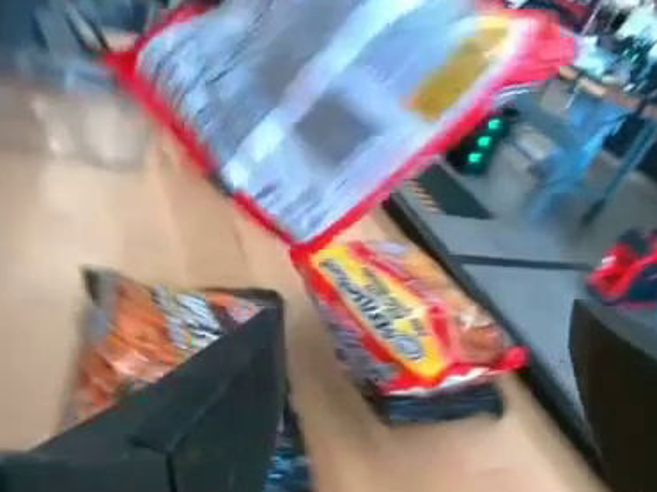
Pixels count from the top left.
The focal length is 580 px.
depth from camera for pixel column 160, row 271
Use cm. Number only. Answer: 40.0
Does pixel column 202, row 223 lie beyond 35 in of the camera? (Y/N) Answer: N
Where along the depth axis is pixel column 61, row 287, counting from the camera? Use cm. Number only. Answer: 35.4
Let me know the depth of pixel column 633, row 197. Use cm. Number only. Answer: 429.1
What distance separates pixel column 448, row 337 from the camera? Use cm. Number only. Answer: 34.8
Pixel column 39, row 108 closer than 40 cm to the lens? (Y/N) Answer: N
